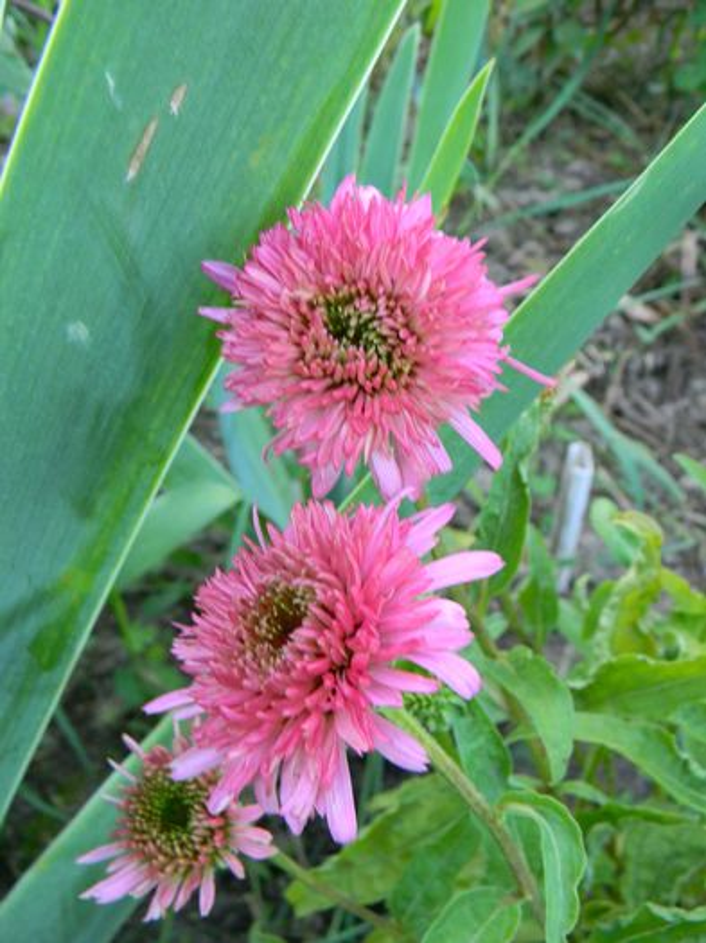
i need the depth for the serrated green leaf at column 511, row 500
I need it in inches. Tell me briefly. Depth: 20.0 inches.
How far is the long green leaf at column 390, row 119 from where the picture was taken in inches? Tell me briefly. 23.4 inches from the camera.
